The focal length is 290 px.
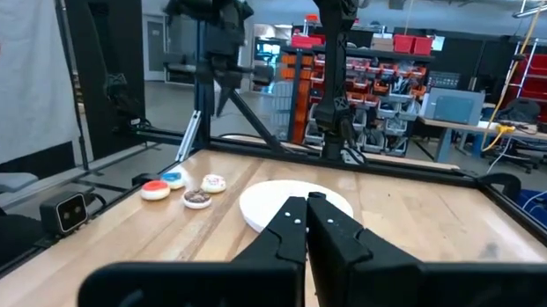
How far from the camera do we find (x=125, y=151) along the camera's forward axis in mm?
2745

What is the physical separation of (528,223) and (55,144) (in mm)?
2543

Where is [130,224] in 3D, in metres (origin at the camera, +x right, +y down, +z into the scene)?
(-0.216, 0.108, 0.432)

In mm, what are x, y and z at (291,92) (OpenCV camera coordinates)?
(177, -578, 2720)

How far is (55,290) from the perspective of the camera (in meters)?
0.31

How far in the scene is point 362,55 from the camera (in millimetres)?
2114

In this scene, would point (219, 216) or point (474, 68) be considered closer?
point (219, 216)

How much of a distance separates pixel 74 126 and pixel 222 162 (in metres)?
2.00

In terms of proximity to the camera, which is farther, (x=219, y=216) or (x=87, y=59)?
(x=87, y=59)

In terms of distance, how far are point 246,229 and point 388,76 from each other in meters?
1.97

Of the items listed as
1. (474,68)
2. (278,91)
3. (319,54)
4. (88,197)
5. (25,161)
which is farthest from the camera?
(474,68)

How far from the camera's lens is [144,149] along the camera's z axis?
2889mm

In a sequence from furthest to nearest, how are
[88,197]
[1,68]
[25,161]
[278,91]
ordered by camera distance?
[278,91] → [25,161] → [1,68] → [88,197]

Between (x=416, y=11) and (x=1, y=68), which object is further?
(x=416, y=11)

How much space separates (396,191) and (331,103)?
0.26 metres

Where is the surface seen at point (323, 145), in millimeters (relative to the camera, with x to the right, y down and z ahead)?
(136, -21, 771)

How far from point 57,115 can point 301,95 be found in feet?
6.29

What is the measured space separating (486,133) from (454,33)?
217.2cm

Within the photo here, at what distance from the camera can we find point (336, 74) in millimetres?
678

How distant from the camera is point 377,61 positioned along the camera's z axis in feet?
6.85

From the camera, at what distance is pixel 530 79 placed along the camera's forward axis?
11.090 ft

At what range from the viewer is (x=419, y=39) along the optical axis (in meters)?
1.98

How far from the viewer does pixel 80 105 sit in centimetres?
216.5
